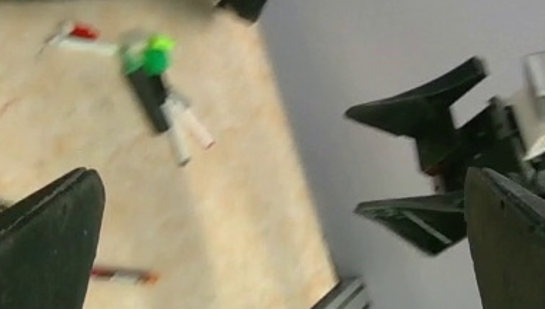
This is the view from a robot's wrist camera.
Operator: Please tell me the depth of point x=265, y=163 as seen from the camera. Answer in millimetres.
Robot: approx. 846 mm
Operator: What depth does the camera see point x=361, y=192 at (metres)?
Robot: approx. 0.977 m
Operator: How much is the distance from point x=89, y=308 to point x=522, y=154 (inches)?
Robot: approx. 14.8 in
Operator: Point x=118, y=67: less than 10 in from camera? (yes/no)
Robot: no
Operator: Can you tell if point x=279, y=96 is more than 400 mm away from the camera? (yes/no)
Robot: yes
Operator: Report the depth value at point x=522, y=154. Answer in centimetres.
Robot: approx. 47.4 cm
